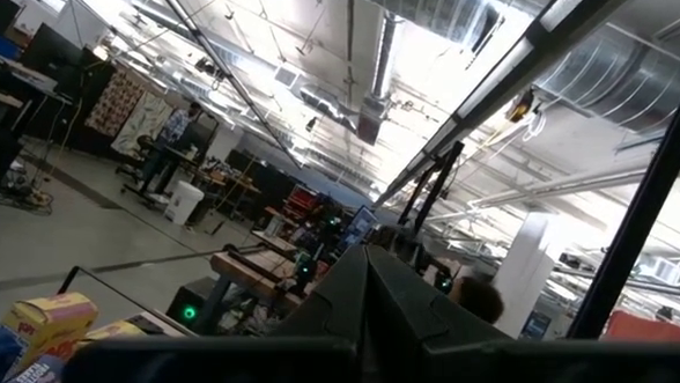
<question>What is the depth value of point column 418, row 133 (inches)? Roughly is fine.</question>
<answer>about 186 in</answer>
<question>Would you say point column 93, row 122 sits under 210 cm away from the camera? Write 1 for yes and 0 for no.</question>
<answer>0</answer>
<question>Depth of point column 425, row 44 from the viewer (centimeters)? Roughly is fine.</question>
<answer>about 326 cm</answer>
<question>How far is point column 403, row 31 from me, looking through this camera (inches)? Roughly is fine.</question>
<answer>about 126 in</answer>
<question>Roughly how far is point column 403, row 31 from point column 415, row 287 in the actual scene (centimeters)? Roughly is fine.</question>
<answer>about 346 cm</answer>
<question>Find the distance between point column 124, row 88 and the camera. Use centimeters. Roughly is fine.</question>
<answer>about 504 cm</answer>
